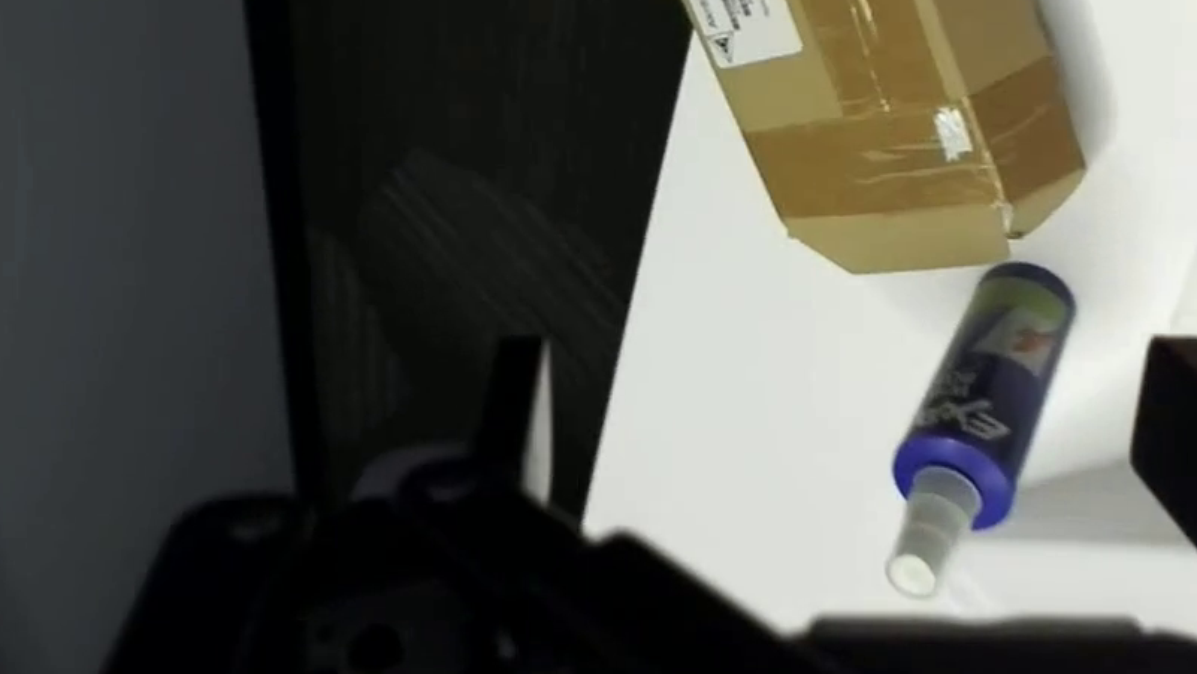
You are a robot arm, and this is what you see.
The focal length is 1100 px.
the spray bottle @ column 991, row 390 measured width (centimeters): 4.8
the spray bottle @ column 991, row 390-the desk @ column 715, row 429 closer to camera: spray bottle
